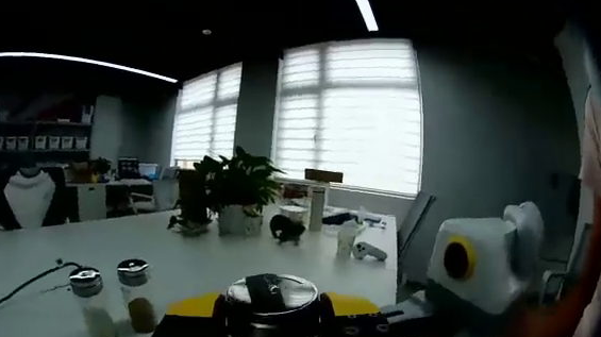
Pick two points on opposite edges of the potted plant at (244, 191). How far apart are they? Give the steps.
Actual span: about 33.9 cm
Endpoints: (233, 156), (258, 233)
Apparent span = sqrt((258 - 233)^2 + (233 - 156)^2) = 81 px
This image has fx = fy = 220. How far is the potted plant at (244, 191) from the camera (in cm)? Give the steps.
Depth = focal length * actual span / apparent span = 220 * 33.9 / 81 = 92.1 cm
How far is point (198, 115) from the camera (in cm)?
352.0
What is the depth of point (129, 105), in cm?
410.3
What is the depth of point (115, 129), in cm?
387.5
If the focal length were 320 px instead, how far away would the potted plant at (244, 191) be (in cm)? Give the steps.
Depth = focal length * actual span / apparent span = 320 * 33.9 / 81 = 133.9 cm
